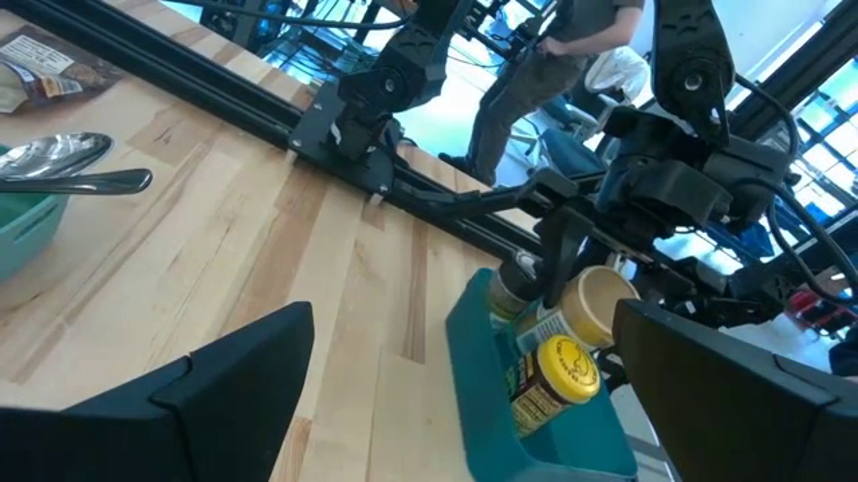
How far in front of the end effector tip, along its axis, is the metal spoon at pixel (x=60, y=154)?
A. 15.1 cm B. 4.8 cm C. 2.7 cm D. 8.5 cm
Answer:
A.
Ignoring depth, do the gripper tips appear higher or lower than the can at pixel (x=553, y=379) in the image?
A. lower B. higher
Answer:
B.
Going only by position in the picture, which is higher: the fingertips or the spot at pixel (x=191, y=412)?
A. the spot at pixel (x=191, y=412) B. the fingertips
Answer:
B.
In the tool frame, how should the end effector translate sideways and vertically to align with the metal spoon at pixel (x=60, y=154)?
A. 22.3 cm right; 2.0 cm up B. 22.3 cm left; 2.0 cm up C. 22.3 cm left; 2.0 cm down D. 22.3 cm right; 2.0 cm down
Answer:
B.
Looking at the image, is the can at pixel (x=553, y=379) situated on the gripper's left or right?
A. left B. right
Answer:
B.
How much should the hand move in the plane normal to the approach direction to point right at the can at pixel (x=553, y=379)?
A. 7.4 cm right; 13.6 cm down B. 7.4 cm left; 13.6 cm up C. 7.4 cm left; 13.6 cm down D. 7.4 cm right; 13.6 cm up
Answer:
A.
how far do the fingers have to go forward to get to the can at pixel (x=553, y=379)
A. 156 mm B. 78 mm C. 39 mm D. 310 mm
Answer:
A.
